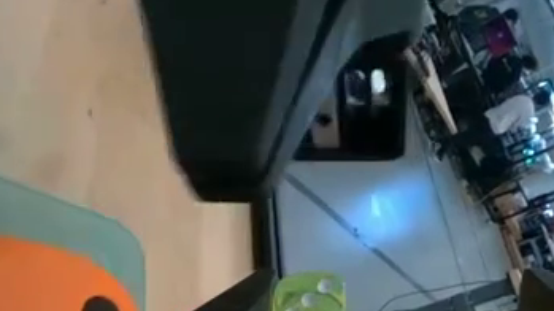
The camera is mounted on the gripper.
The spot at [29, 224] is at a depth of 7.8in.
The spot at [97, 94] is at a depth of 14.5in.
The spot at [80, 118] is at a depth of 13.6in.
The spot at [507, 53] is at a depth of 173.8in.
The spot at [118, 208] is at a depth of 13.2in.
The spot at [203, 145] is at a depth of 2.5in.
